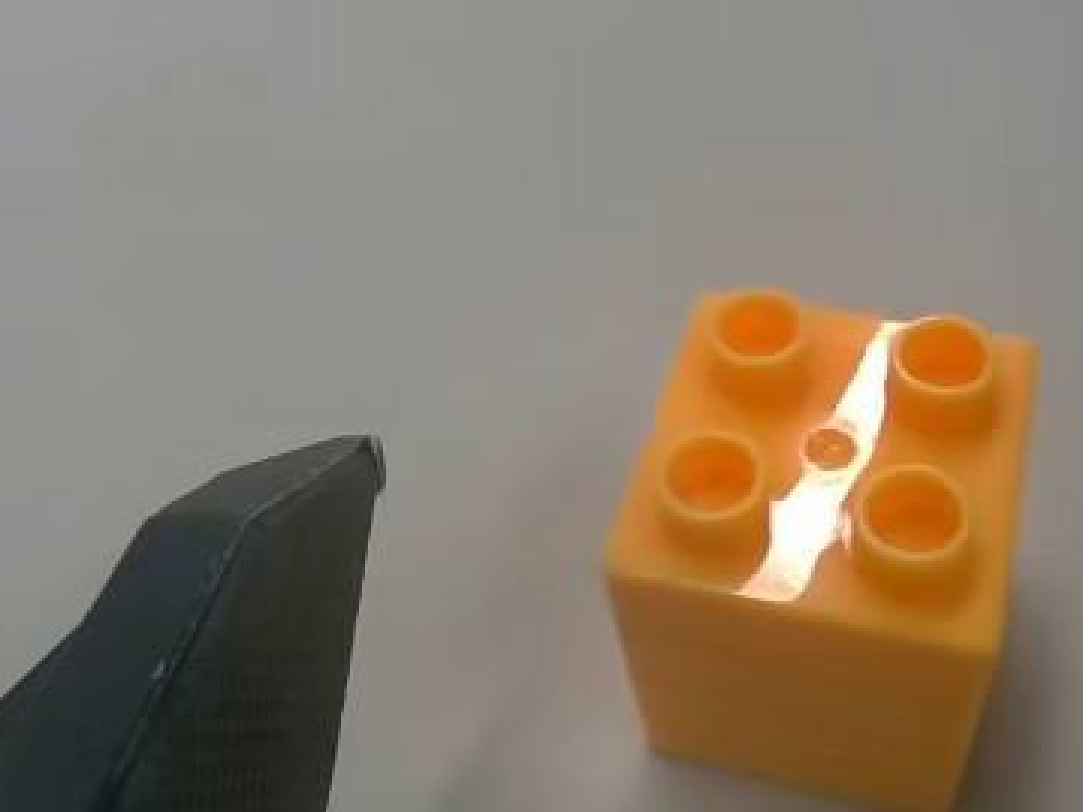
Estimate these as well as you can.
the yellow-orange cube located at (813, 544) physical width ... 3.3 centimeters.
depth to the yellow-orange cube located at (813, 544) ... 9.9 centimeters.
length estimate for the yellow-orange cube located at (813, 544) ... 4.6 centimeters.
